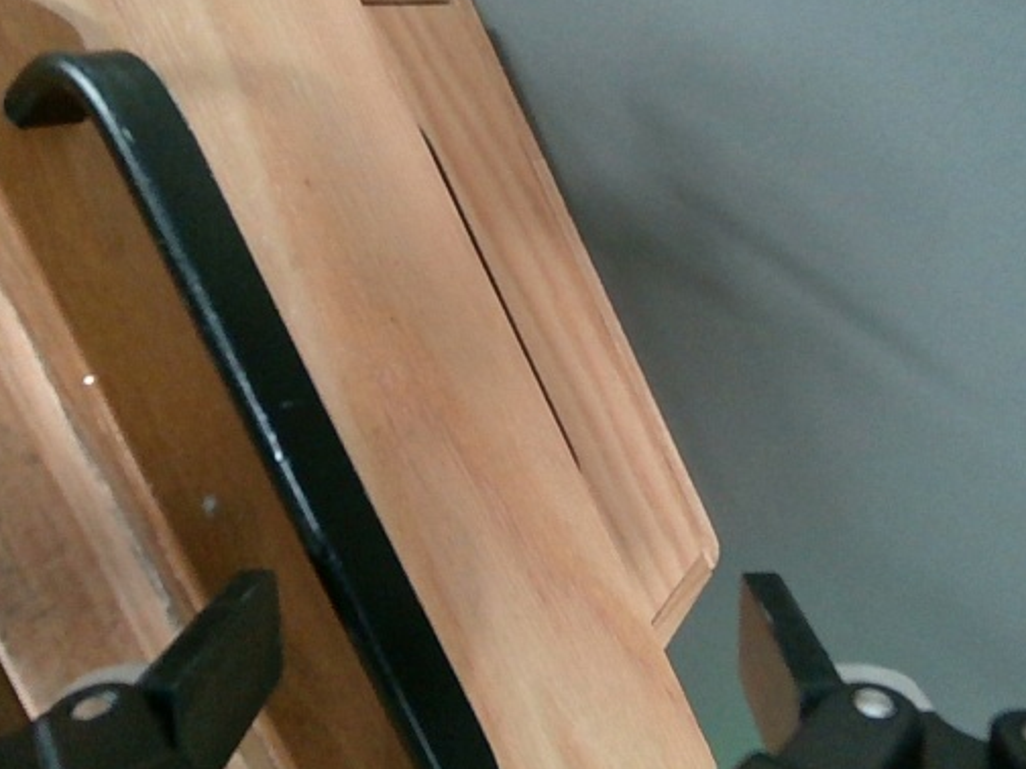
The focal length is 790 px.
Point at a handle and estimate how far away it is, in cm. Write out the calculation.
Position in the image: (255, 399)
Endpoints: (55, 53), (485, 734)
Size in pixels = √((485 - 55)² + (734 - 53)²) = 805 px
True size ≈ 14.1 cm
Distance from the camera = focal length × true size / size in pixels = 790 × 14.1 / 805 = 13.8 cm
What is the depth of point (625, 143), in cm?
38.3
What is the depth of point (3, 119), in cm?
14.0
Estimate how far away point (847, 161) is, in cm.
33.1
